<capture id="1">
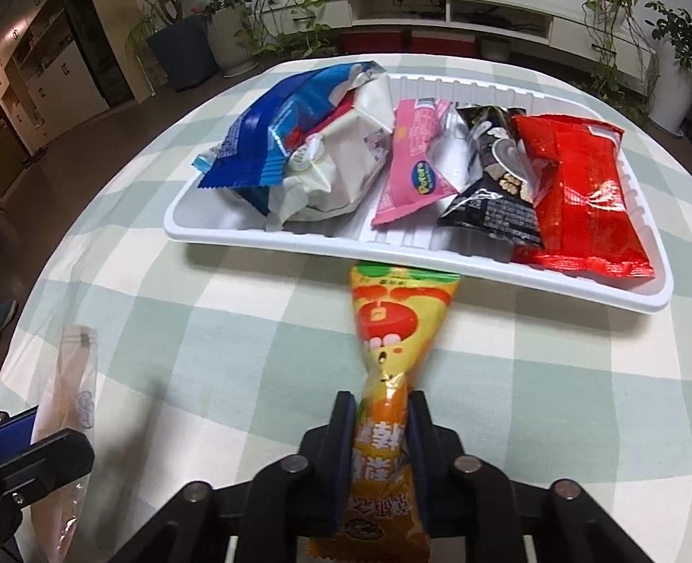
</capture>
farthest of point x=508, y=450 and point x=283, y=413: Point x=283, y=413.
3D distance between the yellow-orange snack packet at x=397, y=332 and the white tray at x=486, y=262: 5 cm.
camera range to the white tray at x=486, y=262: 12 cm.
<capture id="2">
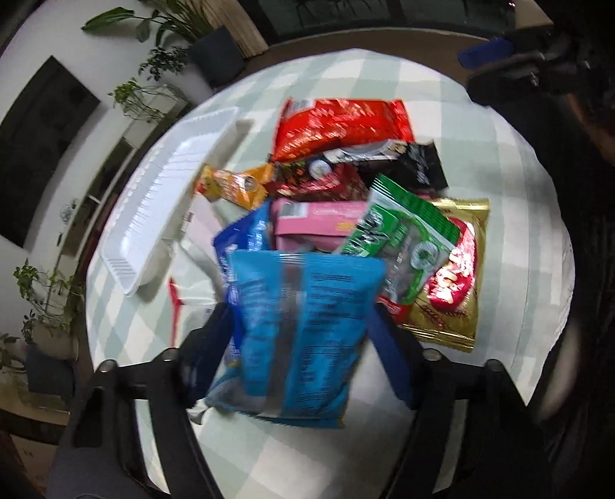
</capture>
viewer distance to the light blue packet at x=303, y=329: 10 cm.
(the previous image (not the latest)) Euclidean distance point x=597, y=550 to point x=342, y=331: 13 cm.
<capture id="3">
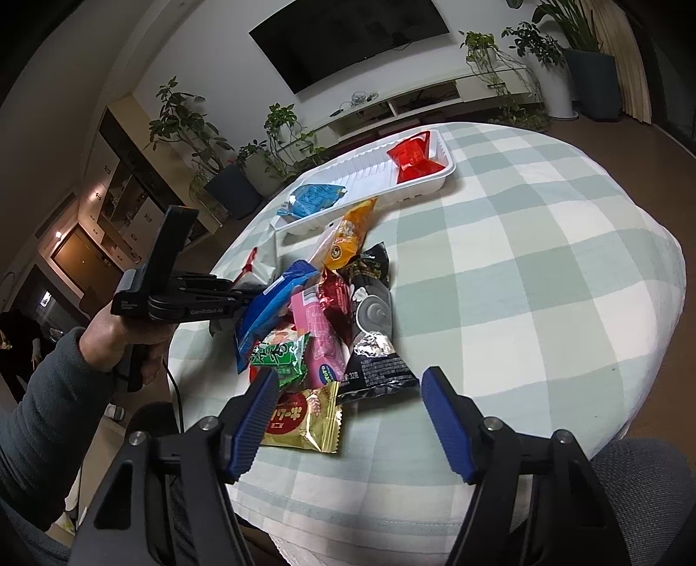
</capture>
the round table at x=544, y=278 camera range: 16 cm.
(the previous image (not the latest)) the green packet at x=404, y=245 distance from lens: 10 cm.
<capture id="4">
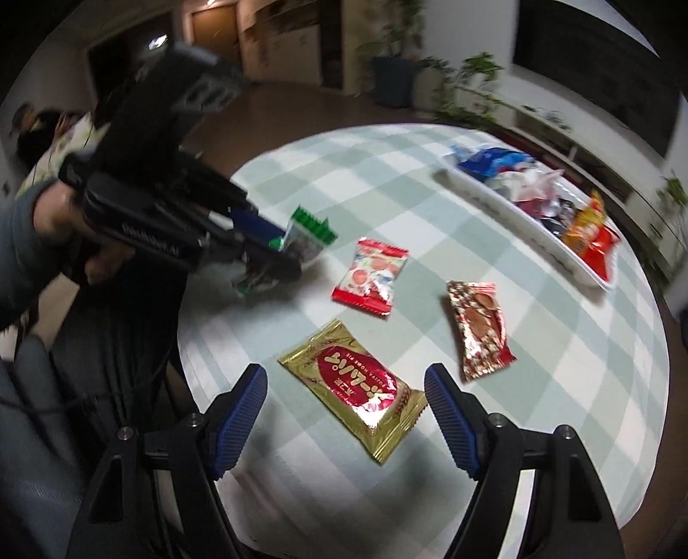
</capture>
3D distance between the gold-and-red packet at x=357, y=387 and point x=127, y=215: 16 cm.
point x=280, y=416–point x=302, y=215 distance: 13 cm.
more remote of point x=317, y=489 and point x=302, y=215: Point x=302, y=215.
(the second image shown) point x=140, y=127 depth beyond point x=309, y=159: 148 cm.
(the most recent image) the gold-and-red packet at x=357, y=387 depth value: 15 cm.
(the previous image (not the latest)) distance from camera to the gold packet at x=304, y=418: 16 cm.
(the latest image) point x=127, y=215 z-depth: 9 cm.
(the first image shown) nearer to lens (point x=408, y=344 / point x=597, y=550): Point x=597, y=550.
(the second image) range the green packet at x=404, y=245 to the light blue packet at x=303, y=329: 6 cm.
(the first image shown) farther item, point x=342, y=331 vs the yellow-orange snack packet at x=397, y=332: Point x=342, y=331.
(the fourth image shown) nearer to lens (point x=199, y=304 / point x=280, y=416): Point x=280, y=416.
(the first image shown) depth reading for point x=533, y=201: 15 cm.
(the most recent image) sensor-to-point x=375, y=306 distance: 19 cm.
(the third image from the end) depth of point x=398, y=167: 12 cm.
